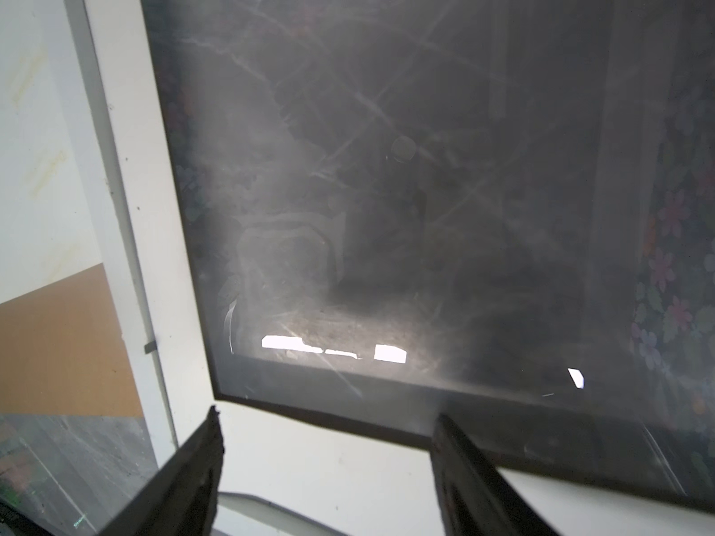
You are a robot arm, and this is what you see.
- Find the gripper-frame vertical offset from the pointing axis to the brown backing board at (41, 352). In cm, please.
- down 7.4cm
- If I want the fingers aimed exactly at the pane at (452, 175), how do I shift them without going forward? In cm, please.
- right 4.2cm / up 6.7cm
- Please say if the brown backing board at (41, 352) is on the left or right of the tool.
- left
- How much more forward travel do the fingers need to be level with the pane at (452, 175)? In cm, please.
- 3.3cm
